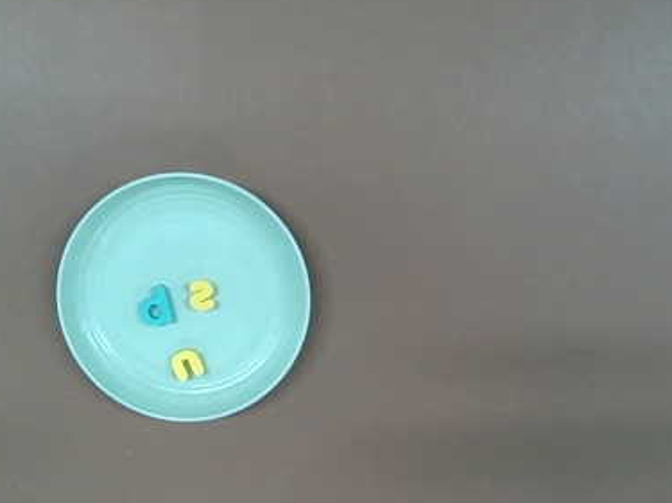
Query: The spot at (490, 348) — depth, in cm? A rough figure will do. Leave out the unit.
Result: 58
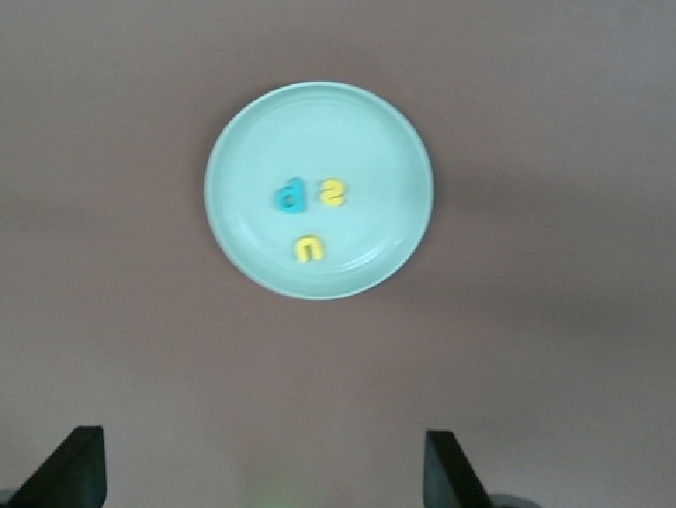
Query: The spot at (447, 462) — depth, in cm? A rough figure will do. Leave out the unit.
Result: 13
